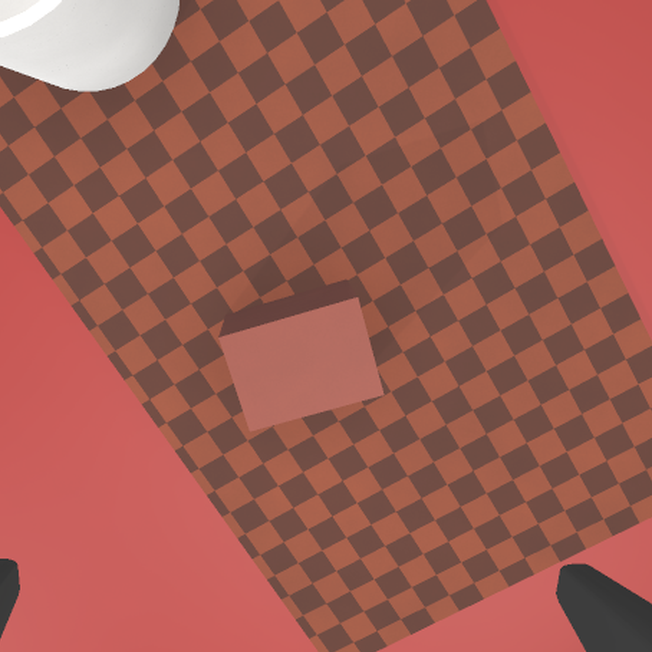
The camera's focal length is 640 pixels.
1. Is the block less than 50 mm away from the gripper tips or not? Return a boolean.
False
2. How far forward must the end effector still travel before its fingertips draw even with the surface at (46, 15)? Reply in plain English.
Only counting the approach direction, the surface at (46, 15) is forward of the fingertip plane by 53 mm.
3. Relative to my gripper, is the surface at (408, 308) on the left or the right? Reply in plain English.
From the hand's current position, the surface at (408, 308) is to the right.
4. find the forward offset of the surface at (408, 308) from the fingertips along the gripper's axis
Reply in plain English.
The remaining forward travel before the fingers are even with the surface at (408, 308) is 154 mm.
